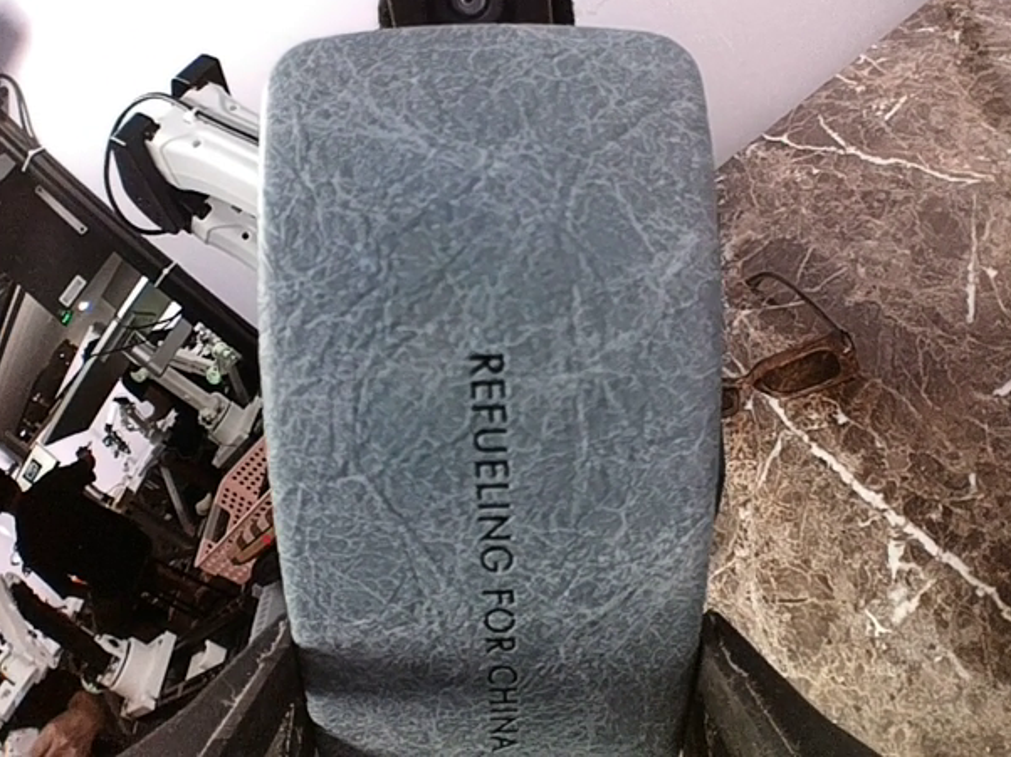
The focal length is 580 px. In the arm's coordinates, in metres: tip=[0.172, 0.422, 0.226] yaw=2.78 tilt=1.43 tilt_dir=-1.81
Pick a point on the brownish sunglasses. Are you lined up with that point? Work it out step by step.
Brownish sunglasses: pixel (801, 363)
Spot straight below the gripper: (498, 647)
Error right in the picture ≈ 0.077 m
Error up in the picture ≈ 0.207 m
Picture right, in the arm's axes = (cos(yaw), sin(yaw)) = (cos(2.78), sin(2.78)) = (-0.935, 0.354)
Picture up, in the arm's axes = (-sin(yaw), cos(yaw)) = (-0.354, -0.935)
Move = error right * picture right + error up * picture up = 0.077 * (-0.935, 0.354) + 0.207 * (-0.354, -0.935) = (-0.145, -0.166) m
Goal = tip + move = (0.172, 0.422) + (-0.145, -0.166) = (0.027, 0.256) m
Distance to move = sqrt((-0.145)^2 + (-0.166)^2) = 0.220 m
Lined up (within 0.02 m)? 0.220 >= 0.02, so no
